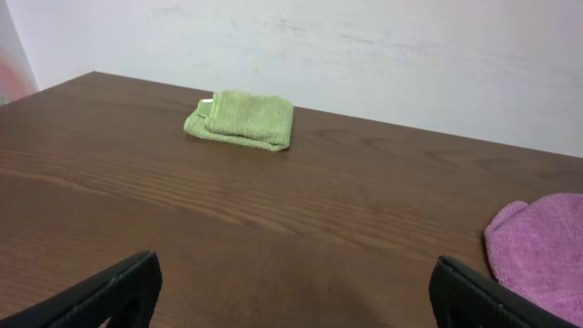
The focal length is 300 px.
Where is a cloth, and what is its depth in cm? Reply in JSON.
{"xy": [246, 118], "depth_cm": 48.2}
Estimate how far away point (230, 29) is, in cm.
57.9
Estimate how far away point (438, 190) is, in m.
0.428
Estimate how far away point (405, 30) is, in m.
0.536
